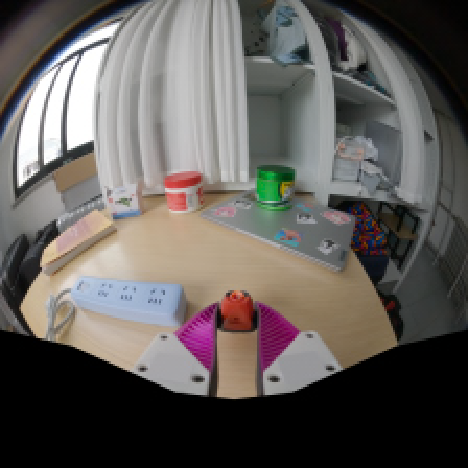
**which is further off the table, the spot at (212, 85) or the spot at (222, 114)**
spot at (212, 85)

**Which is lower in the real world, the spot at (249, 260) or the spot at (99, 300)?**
spot at (249, 260)

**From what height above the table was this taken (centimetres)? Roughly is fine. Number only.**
19

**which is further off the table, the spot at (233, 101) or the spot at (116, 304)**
spot at (233, 101)

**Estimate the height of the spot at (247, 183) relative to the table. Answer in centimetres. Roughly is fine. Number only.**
4

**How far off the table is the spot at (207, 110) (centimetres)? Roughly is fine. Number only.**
26

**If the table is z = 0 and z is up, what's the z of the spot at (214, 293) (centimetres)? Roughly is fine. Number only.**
0

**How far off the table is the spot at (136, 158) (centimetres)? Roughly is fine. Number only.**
15

